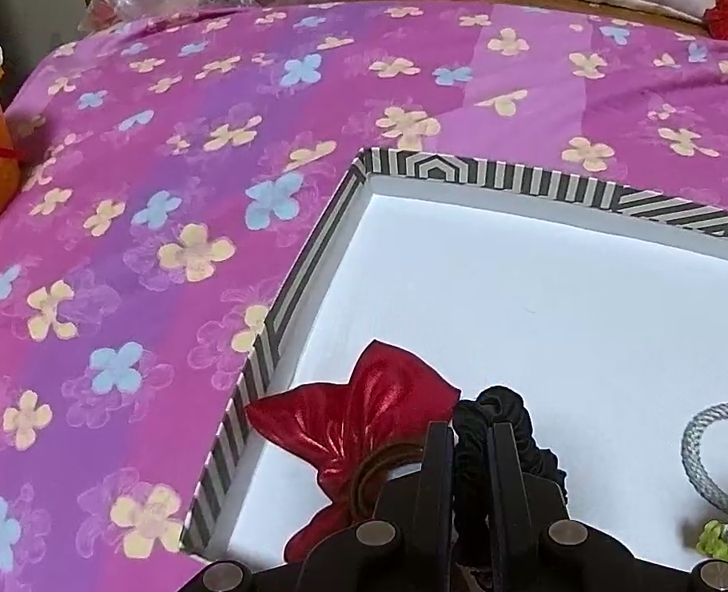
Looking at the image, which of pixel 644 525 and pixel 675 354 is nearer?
pixel 644 525

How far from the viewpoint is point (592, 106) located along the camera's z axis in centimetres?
33.0

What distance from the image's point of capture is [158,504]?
0.656 ft

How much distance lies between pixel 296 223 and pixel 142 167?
0.566 feet

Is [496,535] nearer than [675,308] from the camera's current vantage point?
Yes

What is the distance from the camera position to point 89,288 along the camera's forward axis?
10.89 inches

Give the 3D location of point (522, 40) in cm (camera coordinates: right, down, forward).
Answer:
(14.5, -25.7, 42.5)

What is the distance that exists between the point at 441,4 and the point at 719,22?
1.470ft

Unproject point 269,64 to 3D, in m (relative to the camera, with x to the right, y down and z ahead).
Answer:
(-0.101, -0.225, 0.443)

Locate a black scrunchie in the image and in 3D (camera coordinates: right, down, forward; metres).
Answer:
[503,402], at (0.037, 0.029, 0.128)

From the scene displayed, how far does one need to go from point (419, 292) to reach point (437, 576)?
186mm

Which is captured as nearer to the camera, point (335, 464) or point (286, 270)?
point (335, 464)

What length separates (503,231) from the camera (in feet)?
0.871

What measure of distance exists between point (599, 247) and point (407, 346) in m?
0.123

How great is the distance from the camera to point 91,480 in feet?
0.689

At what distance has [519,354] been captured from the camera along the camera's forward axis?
0.219 meters

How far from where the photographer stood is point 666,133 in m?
0.322

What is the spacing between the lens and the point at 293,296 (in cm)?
22.3
